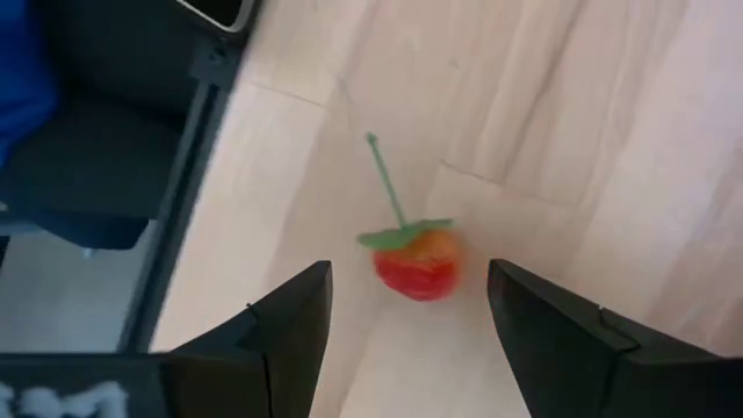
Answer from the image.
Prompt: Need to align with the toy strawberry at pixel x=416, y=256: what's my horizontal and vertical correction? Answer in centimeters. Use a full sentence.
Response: In the plane perpendicular to the gripper's axis, the tool must move to align with the toy strawberry at pixel x=416, y=256 by 0.2 centimeters to the right and 0.5 centimeters up.

